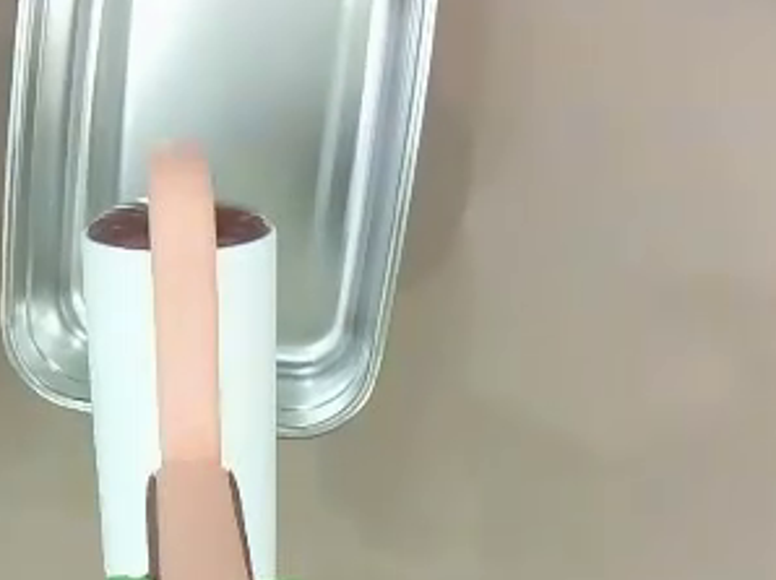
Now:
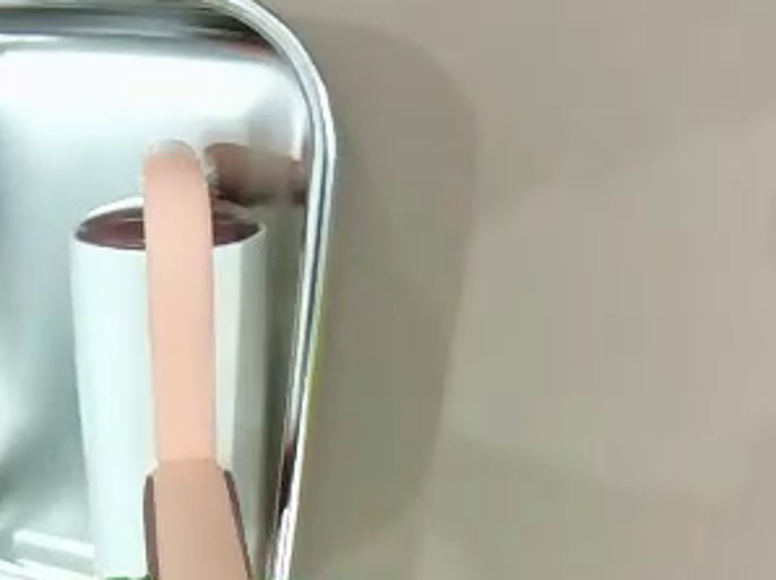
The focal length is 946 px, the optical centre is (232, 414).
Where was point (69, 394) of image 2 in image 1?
hidden
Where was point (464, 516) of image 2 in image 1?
[481, 265]
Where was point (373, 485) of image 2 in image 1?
[417, 242]
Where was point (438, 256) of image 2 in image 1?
[462, 78]
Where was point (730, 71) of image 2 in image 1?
out of view
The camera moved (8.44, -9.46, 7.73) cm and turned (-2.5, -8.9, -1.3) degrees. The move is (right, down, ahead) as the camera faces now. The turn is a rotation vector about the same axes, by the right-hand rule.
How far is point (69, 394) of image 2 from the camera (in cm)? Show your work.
Match in image 1: hidden, so can't triangulate
Depth ~ 25.8 cm
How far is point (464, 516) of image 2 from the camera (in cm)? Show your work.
Match in image 1: (481, 265)
Lens distortion: small
Corrected for the turn = (481, 265) rotated by (2.5, 8.9, 1.3) degrees = (653, 220)
Parallax in y = 220 - 516 = -296 px
Pixels from centre = 220 - 414 = -194 px
Depth = (focal length * move down - pixels from centre * move ahead) / parallax = (946 * (-9.46) - (-194) * 7.73) / (-296) = (-8949.16 - (-1499.62)) / (-296) = -7449.54 / (-296) = 25.2 cm
